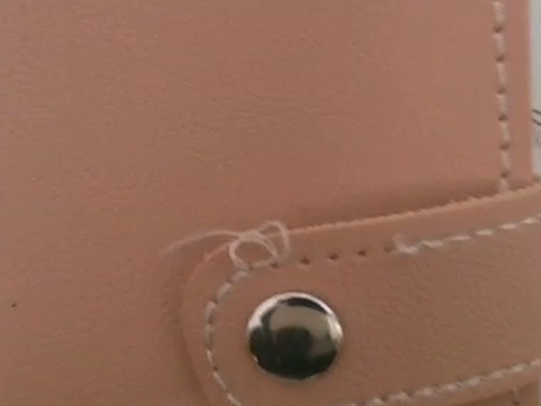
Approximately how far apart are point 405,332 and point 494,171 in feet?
0.066

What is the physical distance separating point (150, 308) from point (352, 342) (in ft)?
0.074

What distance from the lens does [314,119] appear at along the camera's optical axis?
68 mm

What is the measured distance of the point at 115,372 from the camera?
0.074 metres

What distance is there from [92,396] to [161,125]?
33 mm

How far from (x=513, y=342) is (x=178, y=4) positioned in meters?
0.051

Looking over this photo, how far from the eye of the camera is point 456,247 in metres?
0.068

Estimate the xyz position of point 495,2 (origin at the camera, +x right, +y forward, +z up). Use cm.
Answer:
(2.3, 6.8, 2.1)

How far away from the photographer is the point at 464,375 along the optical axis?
0.071m

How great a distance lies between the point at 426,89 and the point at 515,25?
12 mm

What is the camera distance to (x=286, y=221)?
0.227 feet

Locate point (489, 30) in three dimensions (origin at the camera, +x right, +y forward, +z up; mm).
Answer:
(23, 68, 18)

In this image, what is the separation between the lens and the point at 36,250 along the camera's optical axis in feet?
0.239

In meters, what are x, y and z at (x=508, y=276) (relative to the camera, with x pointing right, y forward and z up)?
(0.026, 0.070, -0.008)

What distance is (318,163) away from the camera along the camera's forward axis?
6.9 cm

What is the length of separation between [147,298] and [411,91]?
36mm

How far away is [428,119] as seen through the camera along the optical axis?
0.069m

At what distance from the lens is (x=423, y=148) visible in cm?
6.9
